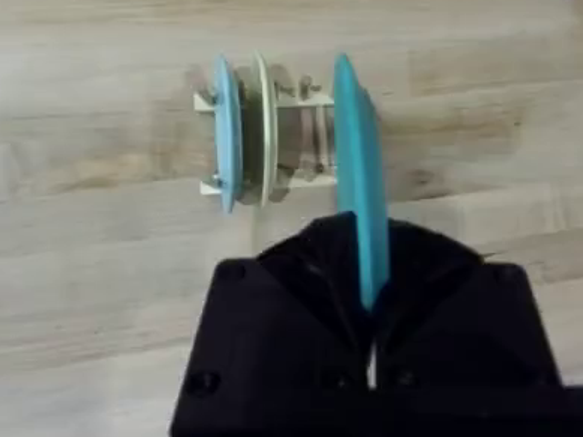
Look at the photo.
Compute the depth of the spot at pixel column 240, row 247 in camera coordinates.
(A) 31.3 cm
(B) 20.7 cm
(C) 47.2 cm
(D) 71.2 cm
(C)

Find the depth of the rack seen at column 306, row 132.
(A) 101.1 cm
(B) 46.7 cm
(B)

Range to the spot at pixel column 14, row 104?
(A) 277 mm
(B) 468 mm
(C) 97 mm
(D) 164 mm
(B)

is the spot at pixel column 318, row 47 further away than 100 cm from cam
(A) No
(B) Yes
(A)

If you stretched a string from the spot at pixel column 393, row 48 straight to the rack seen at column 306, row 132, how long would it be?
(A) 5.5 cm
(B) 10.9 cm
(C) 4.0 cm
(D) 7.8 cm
(B)

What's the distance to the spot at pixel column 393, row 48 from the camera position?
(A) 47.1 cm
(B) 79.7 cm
(A)

